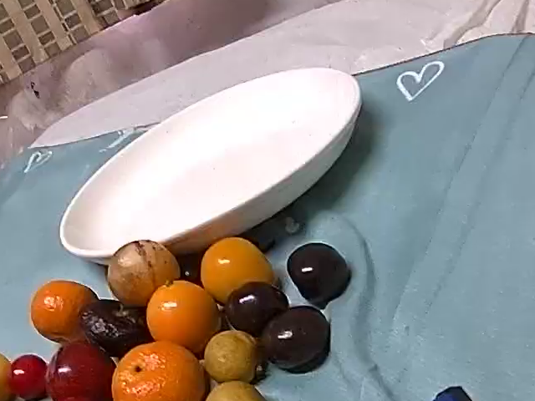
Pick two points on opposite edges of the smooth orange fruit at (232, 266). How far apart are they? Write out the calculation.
Physical span ≈ 3.6 cm
Edges: (201, 278), (264, 255)
Apparent span = √((264 − 201)² + (278 − 255)²) = 67 px
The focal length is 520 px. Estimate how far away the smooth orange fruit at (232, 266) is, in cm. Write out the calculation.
Distance = focal length × physical span / apparent span = 520 × 3.6 / 67 = 27.9 cm
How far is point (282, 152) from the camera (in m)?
0.393
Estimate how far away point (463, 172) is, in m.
0.250
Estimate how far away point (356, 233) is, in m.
0.278
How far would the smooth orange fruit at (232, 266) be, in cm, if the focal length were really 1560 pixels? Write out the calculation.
Distance = focal length × physical span / apparent span = 1560 × 3.6 / 67 = 83.8 cm
